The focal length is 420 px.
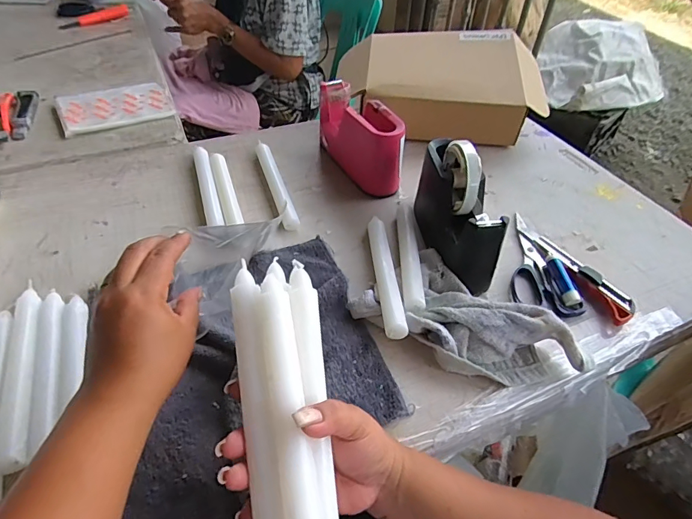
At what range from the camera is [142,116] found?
2.455ft

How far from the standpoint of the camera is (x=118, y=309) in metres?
0.28

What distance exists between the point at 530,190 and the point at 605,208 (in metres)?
0.11

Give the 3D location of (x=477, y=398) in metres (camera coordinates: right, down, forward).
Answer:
(0.126, 0.133, 0.406)

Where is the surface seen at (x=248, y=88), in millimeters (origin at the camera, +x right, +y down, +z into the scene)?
(-270, -475, 1175)

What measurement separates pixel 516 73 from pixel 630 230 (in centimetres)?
31.4

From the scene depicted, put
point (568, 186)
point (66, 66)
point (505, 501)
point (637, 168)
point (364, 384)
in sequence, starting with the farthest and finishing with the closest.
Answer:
1. point (637, 168)
2. point (66, 66)
3. point (568, 186)
4. point (364, 384)
5. point (505, 501)

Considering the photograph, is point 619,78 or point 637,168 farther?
point 637,168

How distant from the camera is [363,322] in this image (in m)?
0.46

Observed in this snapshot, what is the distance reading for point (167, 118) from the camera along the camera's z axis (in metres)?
0.75

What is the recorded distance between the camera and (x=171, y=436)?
0.37 m

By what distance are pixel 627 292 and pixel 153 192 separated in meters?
0.63

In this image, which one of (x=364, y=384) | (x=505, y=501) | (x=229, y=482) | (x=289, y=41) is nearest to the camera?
(x=229, y=482)

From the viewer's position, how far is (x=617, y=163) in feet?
7.00

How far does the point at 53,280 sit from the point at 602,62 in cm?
215.8

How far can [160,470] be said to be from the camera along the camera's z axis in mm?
347

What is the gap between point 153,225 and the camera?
56.3cm

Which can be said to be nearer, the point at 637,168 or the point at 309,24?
the point at 309,24

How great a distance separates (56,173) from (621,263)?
80.6 centimetres

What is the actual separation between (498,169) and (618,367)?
1.160 ft

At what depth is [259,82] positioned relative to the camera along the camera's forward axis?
1173 millimetres

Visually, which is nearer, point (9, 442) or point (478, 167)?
point (9, 442)

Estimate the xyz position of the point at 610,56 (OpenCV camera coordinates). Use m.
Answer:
(1.188, -0.910, 1.907)
